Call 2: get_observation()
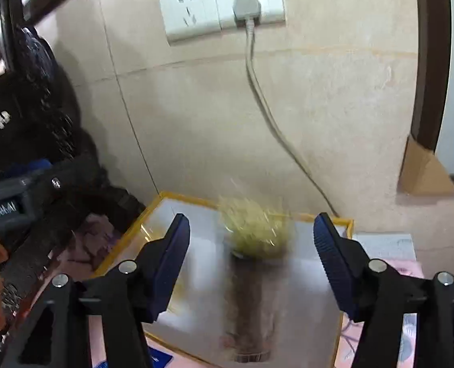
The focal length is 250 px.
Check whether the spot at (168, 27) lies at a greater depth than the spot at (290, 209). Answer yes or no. no
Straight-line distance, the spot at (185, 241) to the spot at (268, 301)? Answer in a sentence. The direct distance between the spot at (185, 241) and the spot at (268, 301) works out to 305 mm.
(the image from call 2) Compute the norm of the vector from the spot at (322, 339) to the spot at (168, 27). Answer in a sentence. The distance from the spot at (322, 339) to the spot at (168, 27) is 500 mm.
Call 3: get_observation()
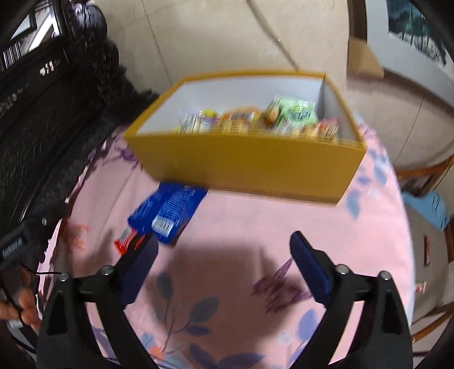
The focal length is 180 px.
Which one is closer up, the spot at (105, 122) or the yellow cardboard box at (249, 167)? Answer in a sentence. The spot at (105, 122) and the yellow cardboard box at (249, 167) differ in depth, and the closer of them is the yellow cardboard box at (249, 167).
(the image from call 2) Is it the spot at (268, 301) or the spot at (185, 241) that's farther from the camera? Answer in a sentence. Of the spot at (268, 301) and the spot at (185, 241), the one with the larger depth is the spot at (268, 301).
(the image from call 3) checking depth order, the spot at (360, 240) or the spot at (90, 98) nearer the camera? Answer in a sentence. Between the spot at (360, 240) and the spot at (90, 98), the one that comes first in depth is the spot at (360, 240).
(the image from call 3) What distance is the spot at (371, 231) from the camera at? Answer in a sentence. Along the camera's viewing axis, the spot at (371, 231) is 186 mm out.
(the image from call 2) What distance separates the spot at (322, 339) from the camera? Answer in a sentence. Measured from the camera, the spot at (322, 339) is 287 mm away.
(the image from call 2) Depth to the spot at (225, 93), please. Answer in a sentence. The distance between the lens and the spot at (225, 93) is 342 mm.
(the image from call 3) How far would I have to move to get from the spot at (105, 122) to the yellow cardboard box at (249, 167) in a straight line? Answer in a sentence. The distance separating the spot at (105, 122) and the yellow cardboard box at (249, 167) is roughly 463 mm.
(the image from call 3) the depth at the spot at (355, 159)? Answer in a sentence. The camera is separated from the spot at (355, 159) by 147 mm.
